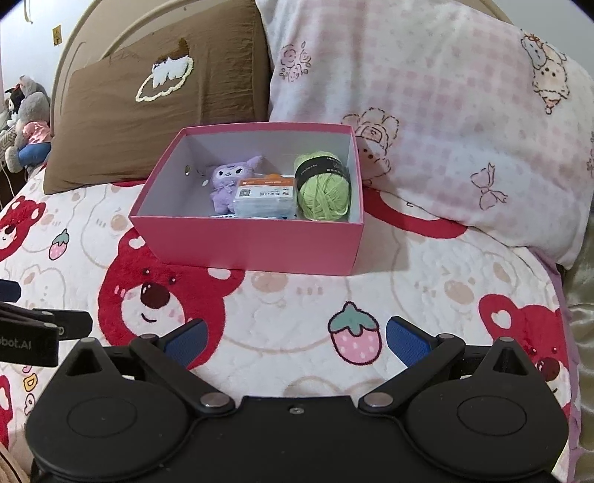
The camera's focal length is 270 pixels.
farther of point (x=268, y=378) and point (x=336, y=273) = point (x=336, y=273)
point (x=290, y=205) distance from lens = 0.375 m
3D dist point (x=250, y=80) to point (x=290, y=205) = 0.251 m
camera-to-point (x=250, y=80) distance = 0.409 m
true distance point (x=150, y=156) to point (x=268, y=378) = 0.455 m
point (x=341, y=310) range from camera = 0.338 m
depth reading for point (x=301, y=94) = 0.389 m
